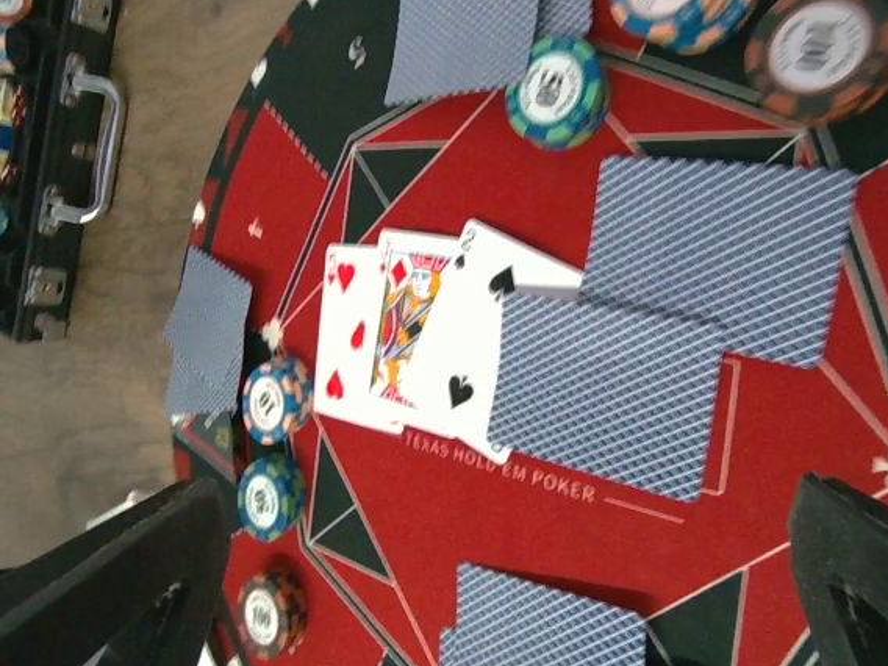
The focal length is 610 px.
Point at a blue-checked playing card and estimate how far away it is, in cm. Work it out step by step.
Location: (735, 244)
Opposite edges: (594, 227), (838, 271)
Span in pixels = sqrt((838 - 594)**2 + (271 - 227)**2) = 248 px
True span ~ 8.4 cm
Depth = focal length * true span / span in pixels = 610 * 8.4 / 248 = 20.7 cm
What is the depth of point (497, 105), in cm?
26.2
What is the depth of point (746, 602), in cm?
19.7
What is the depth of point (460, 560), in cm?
25.8
